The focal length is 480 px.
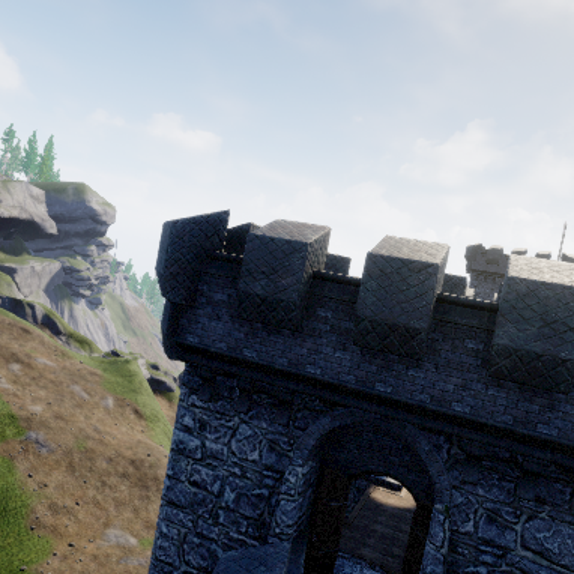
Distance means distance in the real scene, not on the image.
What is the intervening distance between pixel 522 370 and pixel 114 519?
91.8 ft

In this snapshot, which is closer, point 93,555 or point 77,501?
point 93,555

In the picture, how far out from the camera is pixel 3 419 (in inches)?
1322

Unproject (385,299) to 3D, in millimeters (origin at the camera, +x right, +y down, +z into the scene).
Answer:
(1851, 265, 8808)

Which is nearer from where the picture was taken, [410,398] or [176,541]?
[410,398]

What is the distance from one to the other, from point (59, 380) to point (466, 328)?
131 feet

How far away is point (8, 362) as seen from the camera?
136 feet

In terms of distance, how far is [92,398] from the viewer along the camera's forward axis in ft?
132

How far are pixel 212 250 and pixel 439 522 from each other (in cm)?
740

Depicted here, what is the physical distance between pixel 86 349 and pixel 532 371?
198 feet

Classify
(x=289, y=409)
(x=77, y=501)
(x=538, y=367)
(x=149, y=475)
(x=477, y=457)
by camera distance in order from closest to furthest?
1. (x=538, y=367)
2. (x=477, y=457)
3. (x=289, y=409)
4. (x=77, y=501)
5. (x=149, y=475)

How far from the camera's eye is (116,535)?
27.4 m

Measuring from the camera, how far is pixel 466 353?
8.68 metres

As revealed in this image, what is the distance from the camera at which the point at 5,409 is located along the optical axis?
34.5 metres

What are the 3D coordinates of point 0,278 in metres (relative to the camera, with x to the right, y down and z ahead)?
(-40.86, -0.89, 72.13)

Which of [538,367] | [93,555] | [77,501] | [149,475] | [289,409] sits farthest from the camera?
[149,475]

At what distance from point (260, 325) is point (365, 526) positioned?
758cm

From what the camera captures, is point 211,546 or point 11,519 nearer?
point 211,546

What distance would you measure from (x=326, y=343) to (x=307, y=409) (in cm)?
167

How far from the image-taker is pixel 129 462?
33400 millimetres

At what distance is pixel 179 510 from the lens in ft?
37.7

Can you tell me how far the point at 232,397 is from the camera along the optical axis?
11.1 meters

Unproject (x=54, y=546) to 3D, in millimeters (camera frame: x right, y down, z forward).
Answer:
(-12133, 13747, 25641)
